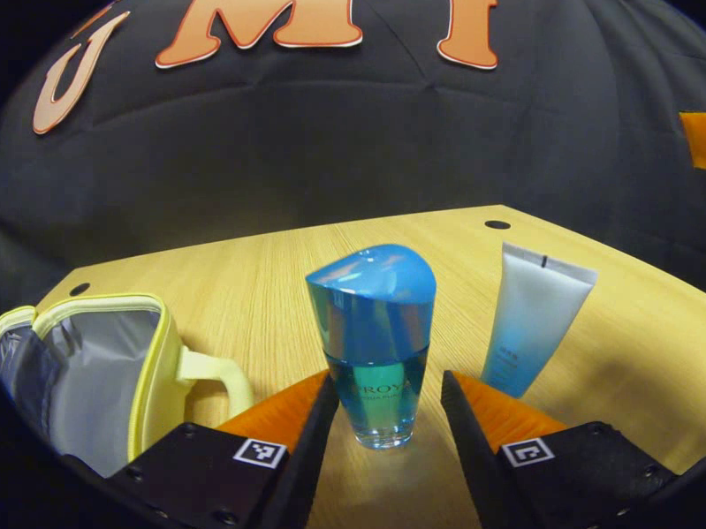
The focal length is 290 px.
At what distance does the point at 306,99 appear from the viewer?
1.401 ft

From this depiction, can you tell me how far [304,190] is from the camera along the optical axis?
0.534m

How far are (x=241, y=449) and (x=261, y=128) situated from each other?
1.701ft

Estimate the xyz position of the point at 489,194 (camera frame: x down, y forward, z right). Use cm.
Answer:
(-20.4, 64.2, 34.7)

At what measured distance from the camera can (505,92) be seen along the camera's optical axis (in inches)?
18.84

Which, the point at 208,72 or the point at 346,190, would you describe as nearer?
the point at 208,72

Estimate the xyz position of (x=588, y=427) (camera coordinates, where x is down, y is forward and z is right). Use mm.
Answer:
(66, 54, 77)

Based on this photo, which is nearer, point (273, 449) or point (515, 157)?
point (273, 449)

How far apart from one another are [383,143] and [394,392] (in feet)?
1.720

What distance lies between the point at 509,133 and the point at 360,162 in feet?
1.286

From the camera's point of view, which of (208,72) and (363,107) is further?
(363,107)

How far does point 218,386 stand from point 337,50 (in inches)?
23.60

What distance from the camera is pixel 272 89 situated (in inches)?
15.65

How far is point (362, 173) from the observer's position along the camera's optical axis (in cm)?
54.2

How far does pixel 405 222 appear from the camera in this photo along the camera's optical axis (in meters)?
0.577

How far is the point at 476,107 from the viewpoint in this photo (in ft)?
1.631

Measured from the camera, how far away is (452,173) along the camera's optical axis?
58.5 centimetres

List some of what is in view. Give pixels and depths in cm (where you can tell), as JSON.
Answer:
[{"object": "blue skin care bottle", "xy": [374, 339], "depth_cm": 9.4}, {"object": "white-to-blue tube", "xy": [535, 330]}, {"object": "small yellow suitcase", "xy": [89, 374]}, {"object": "wooden table", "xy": [646, 348]}]
